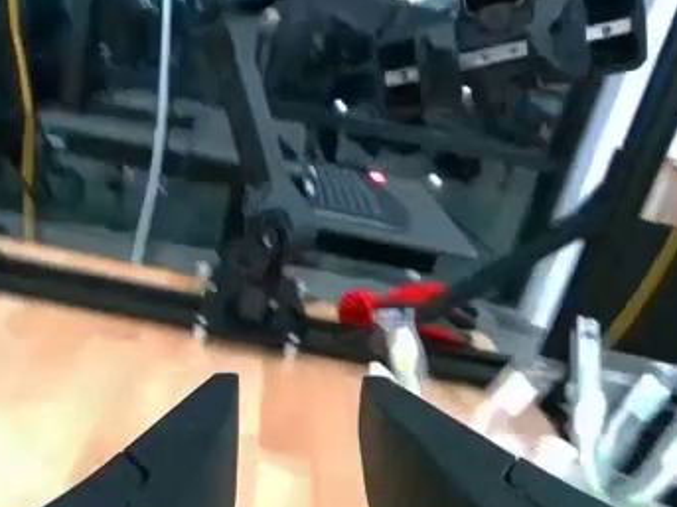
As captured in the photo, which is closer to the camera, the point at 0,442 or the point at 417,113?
the point at 0,442

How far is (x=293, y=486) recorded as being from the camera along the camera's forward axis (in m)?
0.51

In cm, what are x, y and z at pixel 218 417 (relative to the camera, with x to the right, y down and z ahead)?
(-1.6, 2.2, 8.3)

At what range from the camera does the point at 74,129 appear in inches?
41.17

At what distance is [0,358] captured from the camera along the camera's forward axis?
1.860 feet

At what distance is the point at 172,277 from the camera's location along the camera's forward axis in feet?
2.83

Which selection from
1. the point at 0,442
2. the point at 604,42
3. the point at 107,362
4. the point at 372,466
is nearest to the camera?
the point at 372,466

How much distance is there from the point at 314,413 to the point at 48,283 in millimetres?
358

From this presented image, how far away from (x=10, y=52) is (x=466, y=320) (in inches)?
90.79

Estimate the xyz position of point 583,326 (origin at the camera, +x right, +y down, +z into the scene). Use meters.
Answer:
(0.269, 0.083, 0.762)

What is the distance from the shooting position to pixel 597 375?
0.74 metres

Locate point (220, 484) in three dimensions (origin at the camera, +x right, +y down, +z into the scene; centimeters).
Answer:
(-1.5, 2.9, 7.8)

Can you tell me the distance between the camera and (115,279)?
2.562 feet

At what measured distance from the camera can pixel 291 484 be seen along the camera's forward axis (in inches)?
20.19

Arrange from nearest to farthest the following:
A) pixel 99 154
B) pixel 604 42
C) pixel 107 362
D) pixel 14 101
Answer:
pixel 604 42
pixel 107 362
pixel 99 154
pixel 14 101

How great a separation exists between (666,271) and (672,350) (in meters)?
0.47

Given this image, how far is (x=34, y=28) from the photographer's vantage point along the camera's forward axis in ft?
7.86

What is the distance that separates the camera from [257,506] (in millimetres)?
474

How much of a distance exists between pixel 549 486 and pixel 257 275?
2.145 ft

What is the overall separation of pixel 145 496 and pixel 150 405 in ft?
1.77

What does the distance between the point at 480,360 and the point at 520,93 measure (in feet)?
1.32

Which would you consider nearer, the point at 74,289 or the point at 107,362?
the point at 107,362

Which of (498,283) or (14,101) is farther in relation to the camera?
(14,101)
